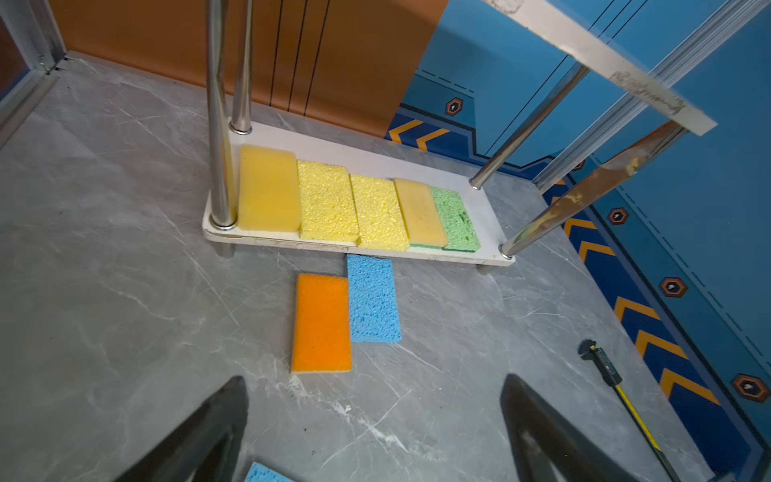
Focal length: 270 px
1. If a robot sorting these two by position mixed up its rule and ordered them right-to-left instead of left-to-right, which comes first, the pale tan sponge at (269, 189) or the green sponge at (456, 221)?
the green sponge
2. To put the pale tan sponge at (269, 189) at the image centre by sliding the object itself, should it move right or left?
right
